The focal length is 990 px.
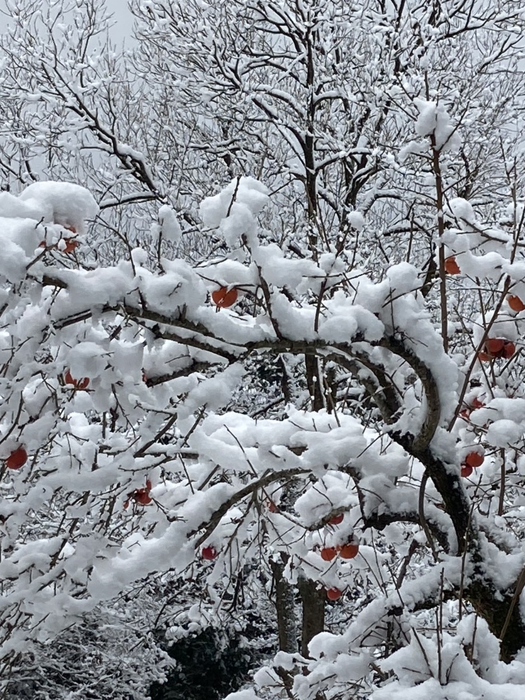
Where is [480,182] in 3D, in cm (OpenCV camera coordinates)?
(216, -165, 1001)

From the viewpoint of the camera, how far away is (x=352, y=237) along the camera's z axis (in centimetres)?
874

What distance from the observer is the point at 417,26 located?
10.8 meters

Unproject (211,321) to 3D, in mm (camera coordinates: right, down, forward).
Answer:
(-134, -73, 2665)

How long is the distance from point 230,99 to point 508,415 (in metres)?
8.26

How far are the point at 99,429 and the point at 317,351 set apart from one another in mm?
955

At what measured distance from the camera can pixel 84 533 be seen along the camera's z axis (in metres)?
3.18

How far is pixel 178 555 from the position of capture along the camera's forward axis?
3175 millimetres

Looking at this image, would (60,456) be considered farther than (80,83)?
No

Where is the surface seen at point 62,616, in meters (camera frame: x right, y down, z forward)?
(-0.64, 0.85, 3.10)

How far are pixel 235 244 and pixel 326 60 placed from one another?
8.59 meters

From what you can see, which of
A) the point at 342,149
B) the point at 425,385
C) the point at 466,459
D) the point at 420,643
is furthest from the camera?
the point at 342,149

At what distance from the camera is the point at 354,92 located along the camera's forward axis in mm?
10680

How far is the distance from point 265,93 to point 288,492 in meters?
4.57

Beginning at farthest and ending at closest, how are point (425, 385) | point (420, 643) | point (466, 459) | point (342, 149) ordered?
point (342, 149) > point (466, 459) > point (425, 385) > point (420, 643)

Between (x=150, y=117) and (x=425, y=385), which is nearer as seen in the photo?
(x=425, y=385)

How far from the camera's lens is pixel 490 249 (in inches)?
131

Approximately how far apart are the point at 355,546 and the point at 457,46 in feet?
28.9

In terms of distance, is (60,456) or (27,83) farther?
(27,83)

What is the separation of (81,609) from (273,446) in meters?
0.79

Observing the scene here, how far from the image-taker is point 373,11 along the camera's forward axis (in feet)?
36.7

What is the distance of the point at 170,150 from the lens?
11.1 meters

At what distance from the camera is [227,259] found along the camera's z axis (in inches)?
110
